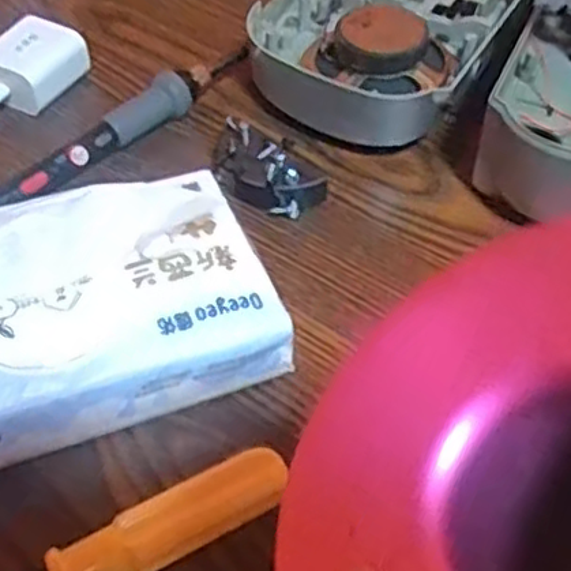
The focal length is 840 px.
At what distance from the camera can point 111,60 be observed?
1.476 ft

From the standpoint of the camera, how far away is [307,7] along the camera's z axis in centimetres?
43.2

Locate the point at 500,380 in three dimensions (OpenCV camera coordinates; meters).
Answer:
(0.031, 0.014, 0.122)

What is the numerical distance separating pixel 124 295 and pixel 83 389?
0.117 ft

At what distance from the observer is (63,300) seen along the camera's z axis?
0.286 m

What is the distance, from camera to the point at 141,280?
0.967 ft

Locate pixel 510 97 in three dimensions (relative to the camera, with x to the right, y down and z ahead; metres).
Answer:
(0.101, -0.085, 0.378)

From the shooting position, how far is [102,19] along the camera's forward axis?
47.4 centimetres

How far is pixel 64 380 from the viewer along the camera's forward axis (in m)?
0.277

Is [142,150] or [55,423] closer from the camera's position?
[55,423]

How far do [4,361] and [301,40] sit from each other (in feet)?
0.765

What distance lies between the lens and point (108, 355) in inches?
11.17

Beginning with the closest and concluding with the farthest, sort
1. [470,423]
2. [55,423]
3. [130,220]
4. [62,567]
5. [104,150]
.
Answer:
1. [470,423]
2. [62,567]
3. [55,423]
4. [130,220]
5. [104,150]

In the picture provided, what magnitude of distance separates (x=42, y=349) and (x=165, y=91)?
16.9 centimetres

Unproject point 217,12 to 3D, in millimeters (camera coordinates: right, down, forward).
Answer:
(-41, -164, 500)

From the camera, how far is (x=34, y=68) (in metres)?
0.404

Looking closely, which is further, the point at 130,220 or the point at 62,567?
the point at 130,220

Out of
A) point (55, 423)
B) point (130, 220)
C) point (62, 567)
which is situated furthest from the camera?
point (130, 220)

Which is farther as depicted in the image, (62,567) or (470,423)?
(62,567)

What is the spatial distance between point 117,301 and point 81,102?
0.185m

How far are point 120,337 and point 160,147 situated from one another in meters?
0.150

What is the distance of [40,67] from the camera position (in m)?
0.405

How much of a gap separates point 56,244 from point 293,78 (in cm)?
15.9
